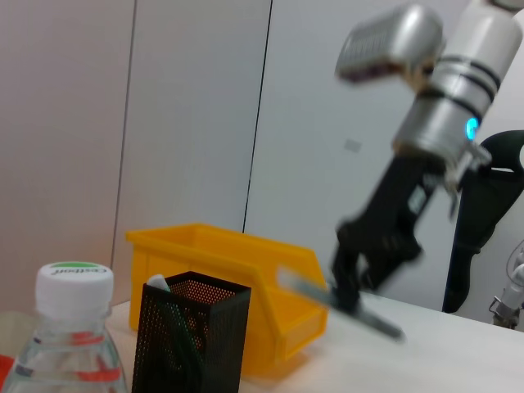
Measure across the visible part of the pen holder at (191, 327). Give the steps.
Real span ≈ 9.6 cm
Edge pixels: (138, 329), (244, 341)
Span in pixels = √((244 − 138)² + (341 − 329)²) = 107 px
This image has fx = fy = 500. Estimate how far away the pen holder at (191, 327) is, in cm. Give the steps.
Depth = focal length × real span / span in pixels = 500 × 9.6 / 107 = 44.9 cm
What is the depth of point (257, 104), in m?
0.985
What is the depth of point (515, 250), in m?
2.013
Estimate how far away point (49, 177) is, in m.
0.551
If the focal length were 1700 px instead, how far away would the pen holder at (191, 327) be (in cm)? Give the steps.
Depth = focal length × real span / span in pixels = 1700 × 9.6 / 107 = 152.5 cm
